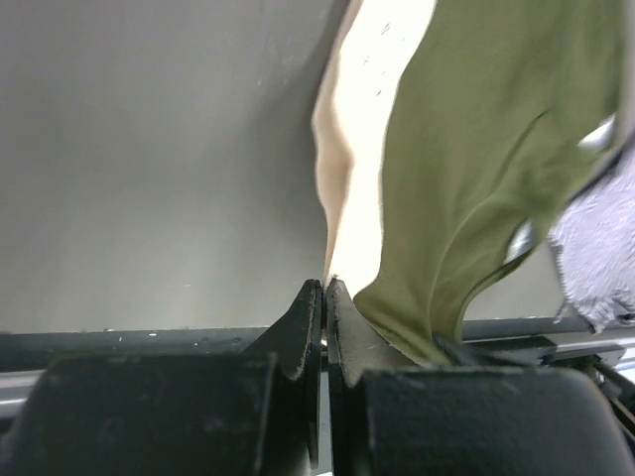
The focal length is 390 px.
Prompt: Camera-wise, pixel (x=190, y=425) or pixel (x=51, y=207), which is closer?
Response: Pixel (x=190, y=425).

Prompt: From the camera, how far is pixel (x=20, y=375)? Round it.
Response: 19 centimetres.

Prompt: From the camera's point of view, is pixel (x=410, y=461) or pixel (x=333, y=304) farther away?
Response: Pixel (x=333, y=304).

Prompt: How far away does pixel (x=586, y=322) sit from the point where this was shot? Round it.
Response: 43 centimetres.

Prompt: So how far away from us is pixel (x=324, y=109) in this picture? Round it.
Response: 18 centimetres.

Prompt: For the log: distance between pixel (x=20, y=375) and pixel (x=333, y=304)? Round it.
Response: 17 centimetres.

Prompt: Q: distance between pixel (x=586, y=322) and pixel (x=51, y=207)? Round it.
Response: 50 centimetres.

